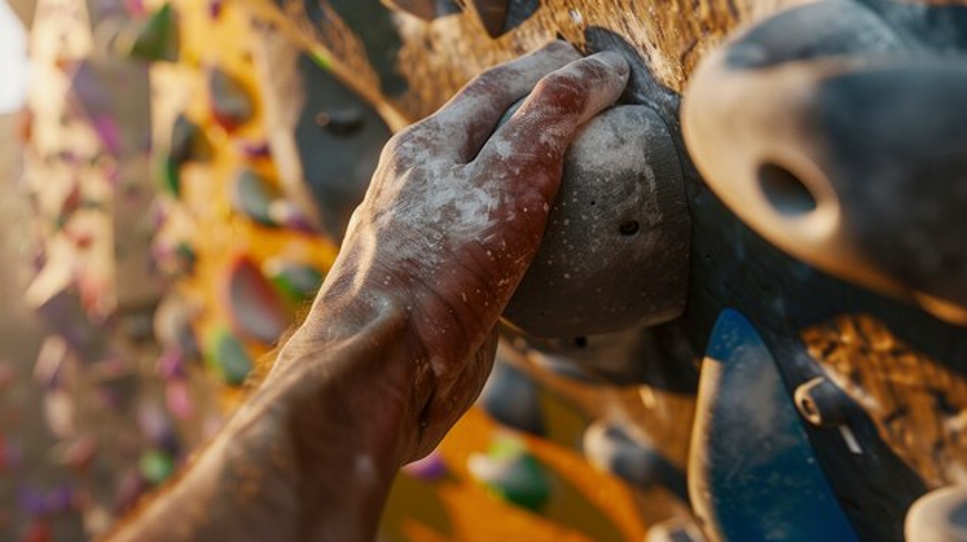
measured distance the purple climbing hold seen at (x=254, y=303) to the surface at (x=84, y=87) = 0.60 metres.
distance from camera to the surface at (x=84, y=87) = 2.06 metres.
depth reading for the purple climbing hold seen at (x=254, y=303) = 1.68 metres.
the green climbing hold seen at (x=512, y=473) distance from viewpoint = 1.33 metres.
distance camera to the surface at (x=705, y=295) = 0.96 metres.
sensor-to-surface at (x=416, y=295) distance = 0.84 metres.
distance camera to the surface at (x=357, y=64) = 1.19 metres.
